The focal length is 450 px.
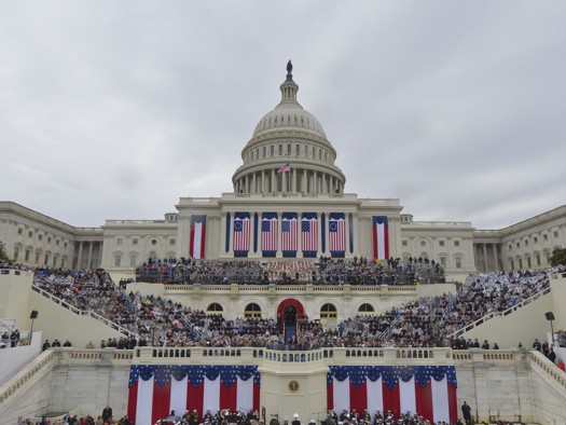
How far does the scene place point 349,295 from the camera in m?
43.0

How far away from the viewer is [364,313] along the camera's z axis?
4251 cm

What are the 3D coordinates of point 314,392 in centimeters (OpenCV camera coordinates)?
(161, 922, 2314)

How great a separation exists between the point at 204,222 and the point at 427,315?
43.3m

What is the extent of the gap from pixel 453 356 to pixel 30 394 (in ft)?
75.6

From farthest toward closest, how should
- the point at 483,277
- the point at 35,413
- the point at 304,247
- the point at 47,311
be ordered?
the point at 304,247, the point at 483,277, the point at 47,311, the point at 35,413

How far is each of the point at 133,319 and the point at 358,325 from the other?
1746cm

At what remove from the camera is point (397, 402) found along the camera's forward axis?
81.5ft

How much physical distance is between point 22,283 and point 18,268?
6.71 m

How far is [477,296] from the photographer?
118 ft

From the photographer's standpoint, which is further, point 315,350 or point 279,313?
point 279,313

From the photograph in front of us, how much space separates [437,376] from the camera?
25135mm

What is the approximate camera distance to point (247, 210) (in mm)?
70300

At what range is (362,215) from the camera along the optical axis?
2875 inches

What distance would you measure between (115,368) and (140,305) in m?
11.8

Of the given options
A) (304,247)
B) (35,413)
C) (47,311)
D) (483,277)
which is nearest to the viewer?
(35,413)

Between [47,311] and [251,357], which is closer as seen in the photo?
[251,357]

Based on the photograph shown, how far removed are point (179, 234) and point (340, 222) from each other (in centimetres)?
2545

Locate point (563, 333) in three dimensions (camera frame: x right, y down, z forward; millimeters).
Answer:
(16179, 7017, 25780)

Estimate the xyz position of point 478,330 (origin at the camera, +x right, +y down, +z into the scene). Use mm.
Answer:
(13298, 8062, 30536)

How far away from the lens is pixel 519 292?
110 ft

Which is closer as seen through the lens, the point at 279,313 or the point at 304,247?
the point at 279,313

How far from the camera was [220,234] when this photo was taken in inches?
2781
